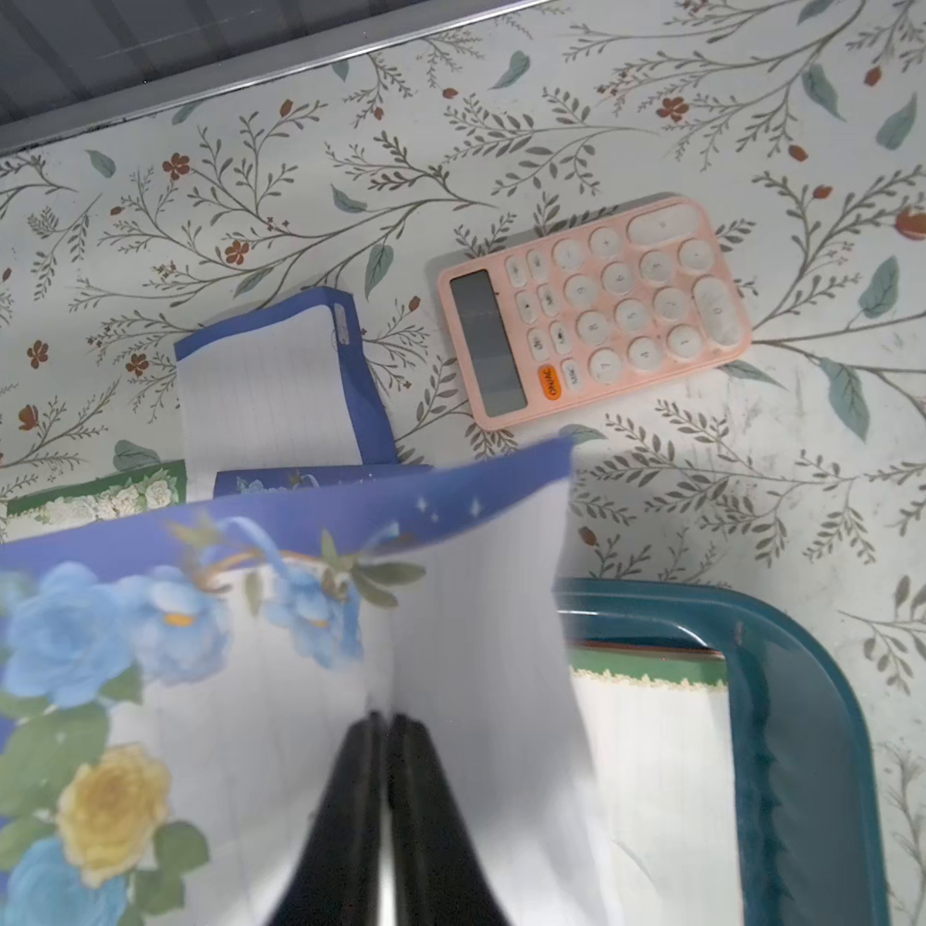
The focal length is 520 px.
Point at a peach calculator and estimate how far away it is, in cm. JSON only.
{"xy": [591, 313], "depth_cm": 26.3}
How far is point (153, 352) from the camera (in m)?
0.323
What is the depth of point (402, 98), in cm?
31.8
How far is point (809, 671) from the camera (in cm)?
19.0
